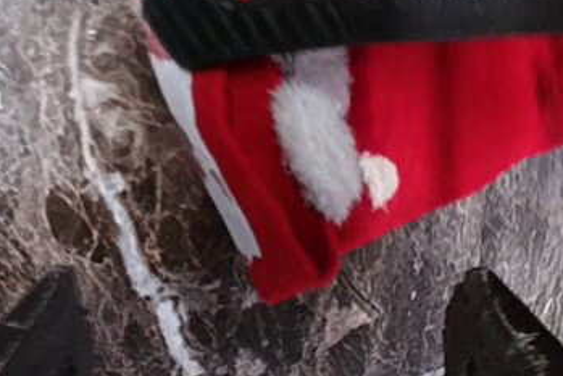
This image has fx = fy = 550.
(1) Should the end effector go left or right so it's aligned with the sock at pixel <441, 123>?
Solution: Should be right.
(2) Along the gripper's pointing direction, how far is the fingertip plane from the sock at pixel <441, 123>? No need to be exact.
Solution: About 0.06 m, forward only.
